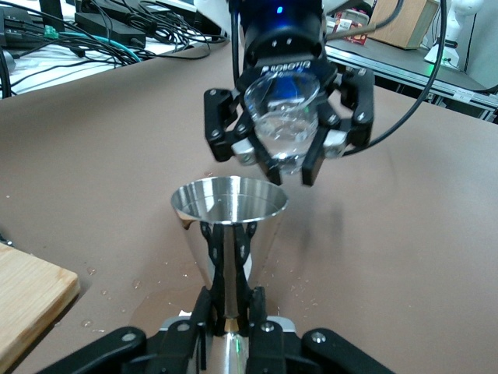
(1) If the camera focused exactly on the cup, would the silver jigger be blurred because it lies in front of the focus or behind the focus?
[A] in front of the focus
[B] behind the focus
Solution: A
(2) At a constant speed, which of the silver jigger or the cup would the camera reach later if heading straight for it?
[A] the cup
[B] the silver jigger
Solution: A
